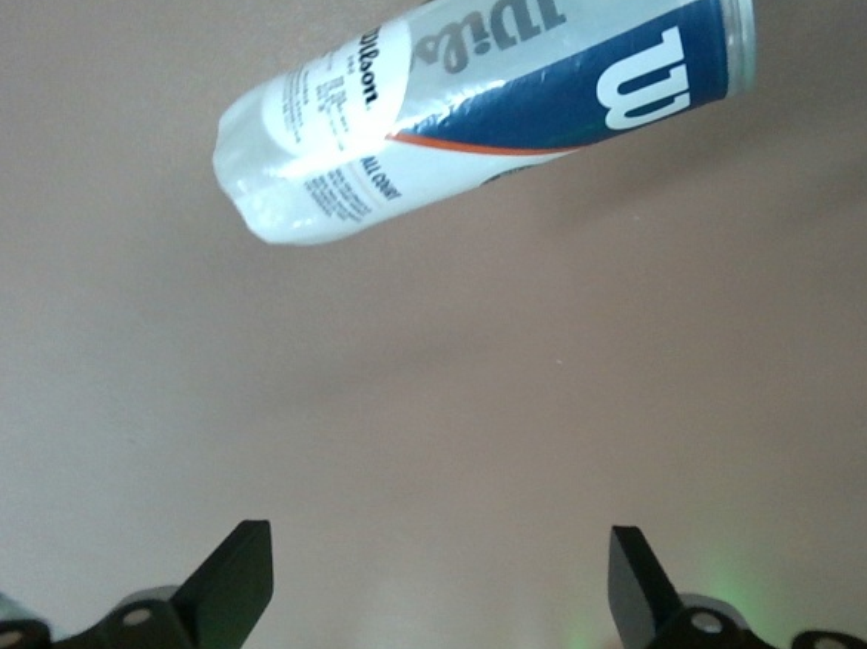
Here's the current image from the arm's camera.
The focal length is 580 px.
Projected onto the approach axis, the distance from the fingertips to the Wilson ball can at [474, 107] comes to 6 cm.
